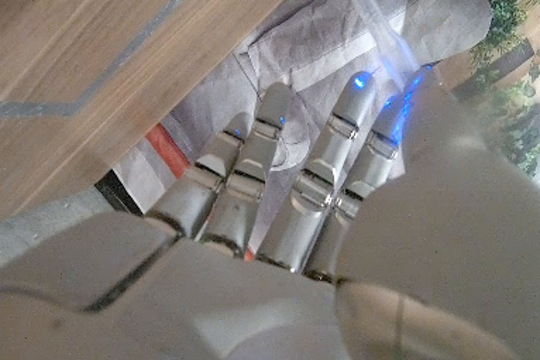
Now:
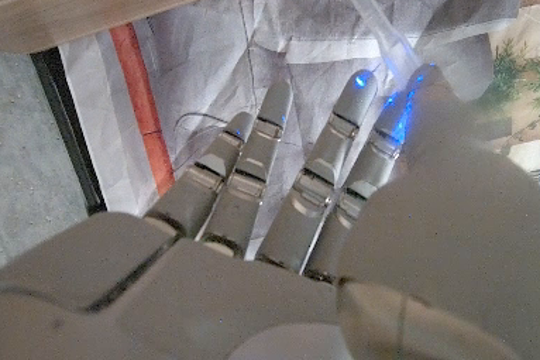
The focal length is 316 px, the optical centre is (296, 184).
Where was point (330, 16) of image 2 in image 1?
[318, 34]
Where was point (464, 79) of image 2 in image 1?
[464, 27]
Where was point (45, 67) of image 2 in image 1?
[108, 189]
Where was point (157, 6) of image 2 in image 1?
[175, 100]
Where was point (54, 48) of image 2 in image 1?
[110, 172]
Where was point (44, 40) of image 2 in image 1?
[101, 169]
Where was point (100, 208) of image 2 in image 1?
hidden
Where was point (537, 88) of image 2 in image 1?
out of view
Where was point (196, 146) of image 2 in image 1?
hidden
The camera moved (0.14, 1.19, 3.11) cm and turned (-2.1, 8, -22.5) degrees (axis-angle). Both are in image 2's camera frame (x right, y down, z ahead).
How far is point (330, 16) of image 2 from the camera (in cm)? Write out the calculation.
Match in image 1: (318, 34)
Lens distortion: small, but non-square pixels can throw off triangulation
Estimated depth ≈ 52.4 cm
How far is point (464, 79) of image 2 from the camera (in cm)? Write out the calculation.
Match in image 1: (464, 27)
Lens distortion: small, but non-square pixels can throw off triangulation
Estimated depth ≈ 53.4 cm
